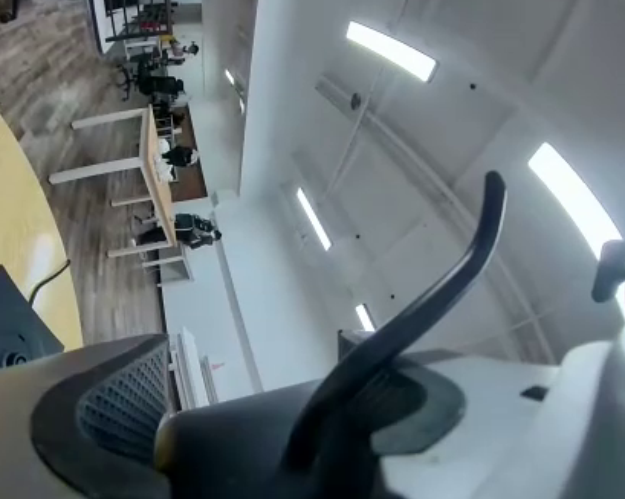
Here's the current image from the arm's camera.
* **depth reading for point x=265, y=330:** 14.3 ft
* **measured depth of point x=231, y=145:** 17.1 ft
* **point x=375, y=186/point x=431, y=180 farther from lens:** point x=375, y=186
